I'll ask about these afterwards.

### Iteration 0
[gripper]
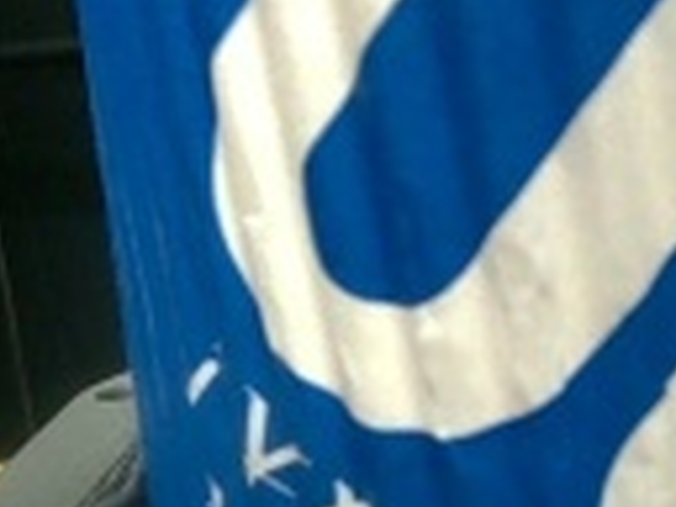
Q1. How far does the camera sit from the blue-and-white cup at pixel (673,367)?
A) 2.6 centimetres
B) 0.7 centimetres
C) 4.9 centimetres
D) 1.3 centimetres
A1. C

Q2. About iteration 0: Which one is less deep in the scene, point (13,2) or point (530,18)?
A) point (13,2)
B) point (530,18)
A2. B


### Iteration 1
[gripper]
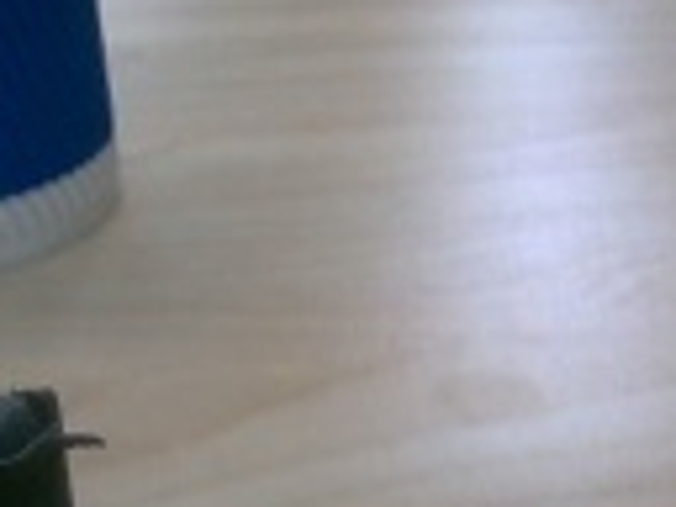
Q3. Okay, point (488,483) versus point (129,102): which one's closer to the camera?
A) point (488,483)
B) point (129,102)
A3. A

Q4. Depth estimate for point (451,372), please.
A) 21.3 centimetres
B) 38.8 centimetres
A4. A

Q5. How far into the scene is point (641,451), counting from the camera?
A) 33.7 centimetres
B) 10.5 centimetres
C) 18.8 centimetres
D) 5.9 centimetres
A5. C

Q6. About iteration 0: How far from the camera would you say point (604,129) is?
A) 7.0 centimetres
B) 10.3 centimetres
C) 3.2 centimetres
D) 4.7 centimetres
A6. D

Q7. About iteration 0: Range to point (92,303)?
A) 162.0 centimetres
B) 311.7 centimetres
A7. A

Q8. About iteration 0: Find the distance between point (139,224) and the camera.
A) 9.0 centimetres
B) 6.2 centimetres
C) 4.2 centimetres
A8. B

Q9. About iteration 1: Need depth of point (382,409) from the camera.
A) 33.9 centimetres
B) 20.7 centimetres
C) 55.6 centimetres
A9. B

